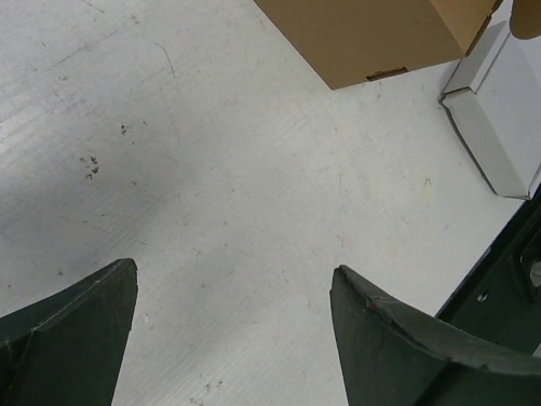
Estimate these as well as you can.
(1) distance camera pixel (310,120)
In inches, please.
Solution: The depth is 11.4 inches.
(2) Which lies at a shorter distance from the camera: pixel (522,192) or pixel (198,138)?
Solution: Pixel (198,138), by the look of it.
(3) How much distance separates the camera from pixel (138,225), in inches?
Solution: Its depth is about 9.0 inches.
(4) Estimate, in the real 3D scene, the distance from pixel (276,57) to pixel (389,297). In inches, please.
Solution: Around 8.0 inches, point to point.
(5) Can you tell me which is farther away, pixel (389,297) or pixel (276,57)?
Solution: Pixel (276,57) is the more distant one.
